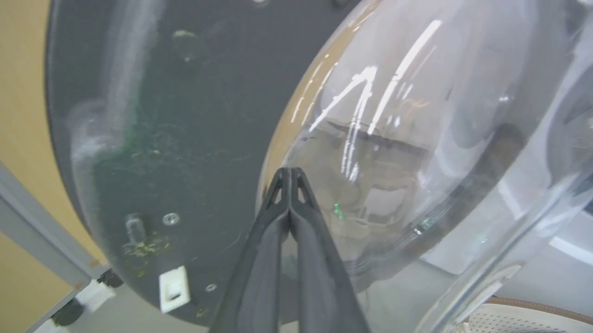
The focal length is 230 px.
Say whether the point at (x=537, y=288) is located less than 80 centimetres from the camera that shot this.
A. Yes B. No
A
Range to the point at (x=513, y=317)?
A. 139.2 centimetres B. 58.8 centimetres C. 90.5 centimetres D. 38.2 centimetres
D
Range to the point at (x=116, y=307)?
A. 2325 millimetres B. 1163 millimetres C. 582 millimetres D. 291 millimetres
C
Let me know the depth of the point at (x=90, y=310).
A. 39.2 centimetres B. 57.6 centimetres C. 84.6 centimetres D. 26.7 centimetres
B
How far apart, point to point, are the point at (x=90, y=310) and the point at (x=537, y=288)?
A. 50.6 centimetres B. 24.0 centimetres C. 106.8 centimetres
C
